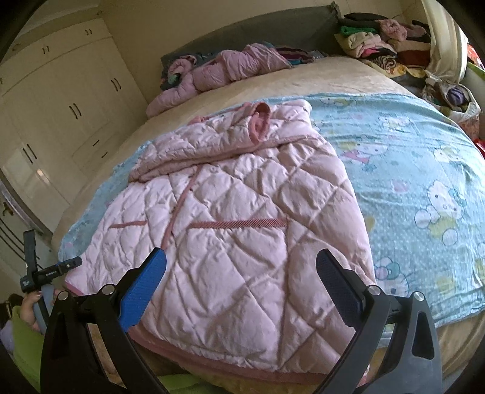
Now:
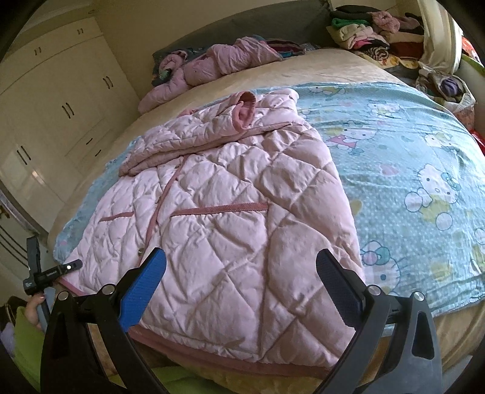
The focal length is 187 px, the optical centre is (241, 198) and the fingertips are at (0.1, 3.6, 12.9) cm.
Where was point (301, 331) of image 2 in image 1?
[320, 342]
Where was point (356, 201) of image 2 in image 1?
[370, 217]
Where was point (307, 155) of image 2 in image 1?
[324, 172]
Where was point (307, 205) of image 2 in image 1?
[326, 223]
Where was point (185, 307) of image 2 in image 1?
[206, 320]
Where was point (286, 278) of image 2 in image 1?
[307, 293]
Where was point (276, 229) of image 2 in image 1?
[296, 245]
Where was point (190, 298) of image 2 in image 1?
[211, 311]
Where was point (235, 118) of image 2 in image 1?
[252, 131]
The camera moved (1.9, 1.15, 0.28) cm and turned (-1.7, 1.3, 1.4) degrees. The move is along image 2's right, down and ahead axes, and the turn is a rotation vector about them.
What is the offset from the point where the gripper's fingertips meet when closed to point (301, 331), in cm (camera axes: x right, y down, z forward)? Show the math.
Match in image 1: (320, 342)
Lens distortion: too large to triangulate
Depth by eye ≈ 11.0 cm
Right of the camera ≈ 4.6 cm
Down from the camera ≈ 10.1 cm
From the fingertips = (right, down, depth) - fingertips = (4.6, 10.1, 11.0) - (0.1, 3.6, 12.9) = (4.5, 6.5, -1.9) cm
If I closed now, would that point be between the fingertips? no
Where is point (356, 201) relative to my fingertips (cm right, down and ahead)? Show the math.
Match in image 1: (370, 217)
Lens distortion: too large to triangulate
Depth by eye ≈ 19.4 cm
Right of the camera ≈ 13.8 cm
Down from the camera ≈ 0.3 cm
From the fingertips = (right, down, depth) - fingertips = (13.8, 0.3, 19.4) - (0.1, 3.6, 12.9) = (13.7, -3.3, 6.5) cm
If I closed now, would that point be between the fingertips? no
